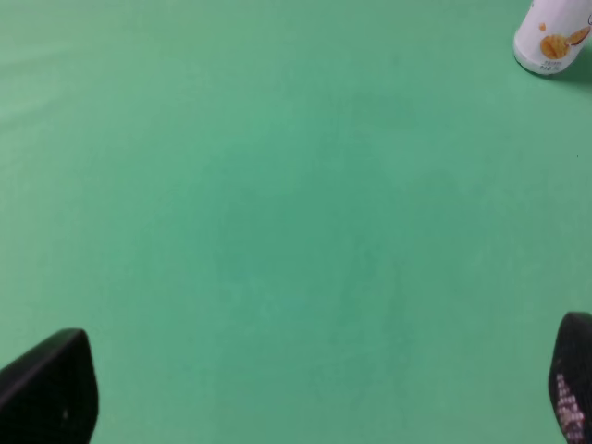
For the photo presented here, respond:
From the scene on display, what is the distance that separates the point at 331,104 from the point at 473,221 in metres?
0.139

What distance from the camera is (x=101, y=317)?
0.351 m

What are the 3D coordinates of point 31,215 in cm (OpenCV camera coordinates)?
(-17.6, -0.3, 38.0)

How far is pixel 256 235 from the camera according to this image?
383 mm

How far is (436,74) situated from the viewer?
457 mm

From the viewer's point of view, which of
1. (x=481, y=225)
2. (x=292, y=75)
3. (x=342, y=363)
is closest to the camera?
(x=342, y=363)

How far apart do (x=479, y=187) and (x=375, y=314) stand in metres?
0.128

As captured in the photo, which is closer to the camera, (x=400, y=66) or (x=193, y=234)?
(x=193, y=234)

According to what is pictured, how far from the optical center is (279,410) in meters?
0.331

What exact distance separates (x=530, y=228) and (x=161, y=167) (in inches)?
10.38

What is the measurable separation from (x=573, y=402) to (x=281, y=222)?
29.3 centimetres

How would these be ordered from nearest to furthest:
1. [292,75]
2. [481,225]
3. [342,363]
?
[342,363], [481,225], [292,75]

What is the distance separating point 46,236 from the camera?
0.374 m

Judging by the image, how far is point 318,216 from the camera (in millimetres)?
391

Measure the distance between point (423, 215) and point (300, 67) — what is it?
15.8 centimetres

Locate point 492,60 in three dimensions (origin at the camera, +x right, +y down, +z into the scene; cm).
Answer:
(16.2, -13.0, 46.7)

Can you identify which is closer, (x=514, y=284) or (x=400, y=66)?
(x=514, y=284)

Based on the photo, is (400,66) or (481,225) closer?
(481,225)

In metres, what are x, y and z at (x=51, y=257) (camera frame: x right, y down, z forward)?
(-0.158, 0.025, 0.367)

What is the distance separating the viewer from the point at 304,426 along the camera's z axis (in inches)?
12.90

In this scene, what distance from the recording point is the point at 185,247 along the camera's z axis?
1.232 feet

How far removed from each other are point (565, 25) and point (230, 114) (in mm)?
253

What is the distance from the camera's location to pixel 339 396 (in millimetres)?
337
